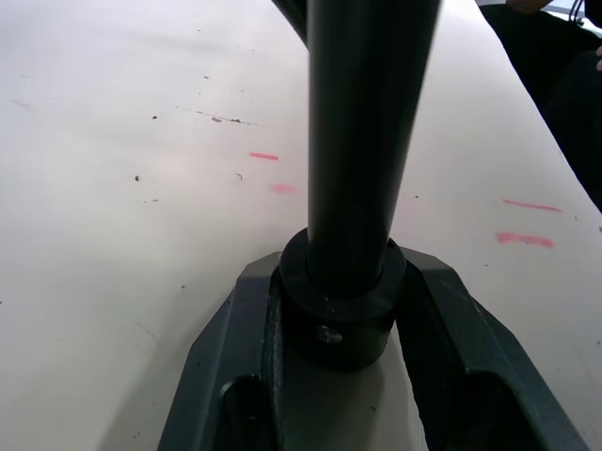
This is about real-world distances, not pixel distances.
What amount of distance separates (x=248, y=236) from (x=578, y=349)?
0.314ft

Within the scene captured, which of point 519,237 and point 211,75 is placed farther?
point 211,75

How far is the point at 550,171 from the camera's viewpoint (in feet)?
0.509

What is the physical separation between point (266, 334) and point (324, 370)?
3.0cm

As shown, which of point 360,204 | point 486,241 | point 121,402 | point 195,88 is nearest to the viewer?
point 360,204

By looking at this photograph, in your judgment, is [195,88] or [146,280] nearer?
[146,280]

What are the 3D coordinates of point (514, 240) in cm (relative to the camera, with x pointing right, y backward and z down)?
(7.1, -12.4, 0.5)

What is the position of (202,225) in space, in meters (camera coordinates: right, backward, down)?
(-0.031, -0.115, 0.000)

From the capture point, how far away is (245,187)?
0.422ft

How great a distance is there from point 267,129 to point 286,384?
102 mm

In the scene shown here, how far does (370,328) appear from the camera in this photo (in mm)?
72

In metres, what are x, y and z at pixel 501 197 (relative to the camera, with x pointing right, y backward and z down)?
(0.075, -0.139, -0.011)

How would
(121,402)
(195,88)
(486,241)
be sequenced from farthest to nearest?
1. (195,88)
2. (486,241)
3. (121,402)

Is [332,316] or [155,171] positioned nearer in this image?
[332,316]

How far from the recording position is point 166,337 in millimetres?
91

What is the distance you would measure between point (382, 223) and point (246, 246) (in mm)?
55

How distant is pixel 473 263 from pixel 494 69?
16.3 cm

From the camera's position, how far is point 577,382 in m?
0.091

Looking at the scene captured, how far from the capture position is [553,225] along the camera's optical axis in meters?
0.132

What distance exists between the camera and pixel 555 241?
12.6 centimetres

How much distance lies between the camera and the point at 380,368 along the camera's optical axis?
0.089 metres

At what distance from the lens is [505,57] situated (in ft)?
0.782
